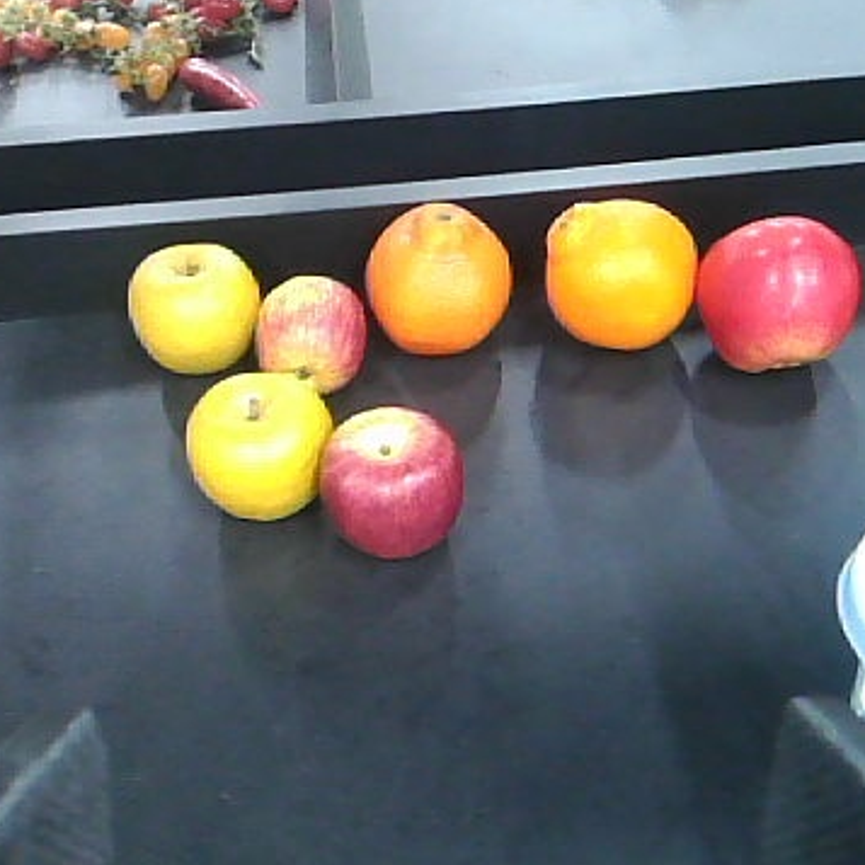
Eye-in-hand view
<question>Measured side to side, is the yellow apple located at <192, 294> larger than 200 millimetres? Yes or no?</question>
<answer>No</answer>
